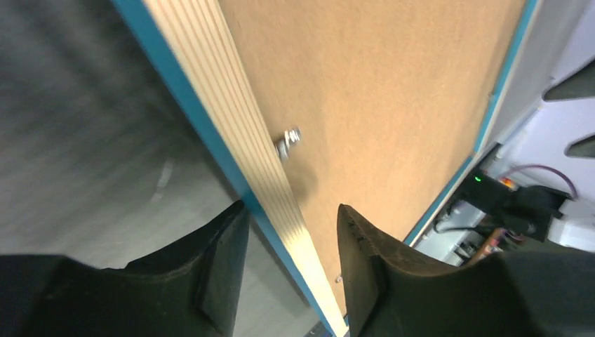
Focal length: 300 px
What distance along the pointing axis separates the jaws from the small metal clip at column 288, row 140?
Around 2.9 cm forward.
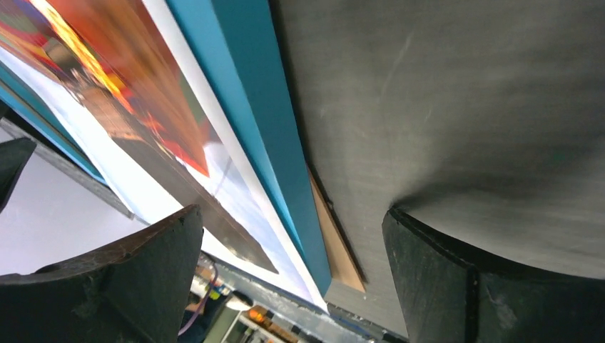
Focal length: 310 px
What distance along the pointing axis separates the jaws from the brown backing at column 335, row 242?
Around 1.4 cm forward.
